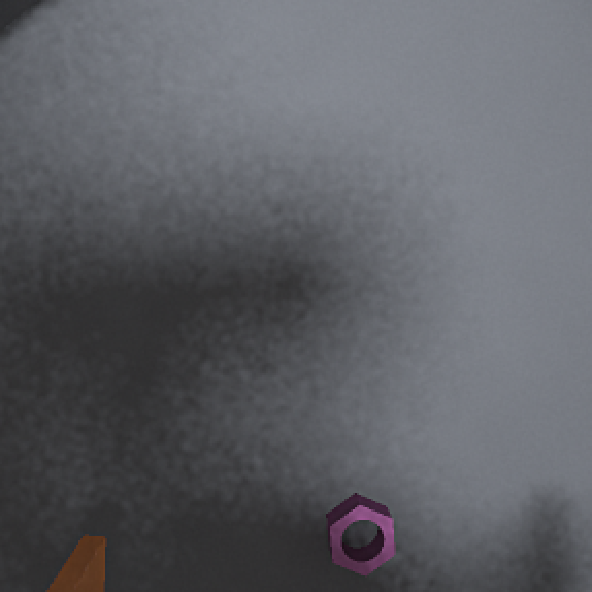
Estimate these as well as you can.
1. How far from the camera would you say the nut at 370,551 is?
7.8 inches
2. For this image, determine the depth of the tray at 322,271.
7.5 inches
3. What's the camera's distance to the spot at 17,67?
7.1 inches
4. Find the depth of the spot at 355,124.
7.4 inches
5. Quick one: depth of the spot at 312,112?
7.3 inches
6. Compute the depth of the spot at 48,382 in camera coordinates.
7.5 inches
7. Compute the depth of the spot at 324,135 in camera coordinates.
7.4 inches
